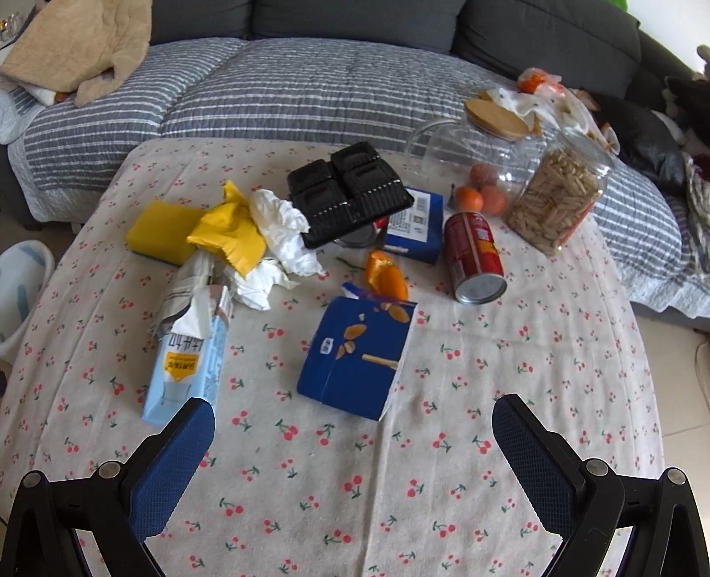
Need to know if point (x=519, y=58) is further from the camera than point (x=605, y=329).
yes
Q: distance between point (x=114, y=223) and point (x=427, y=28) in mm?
861 mm
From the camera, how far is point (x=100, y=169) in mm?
446 mm
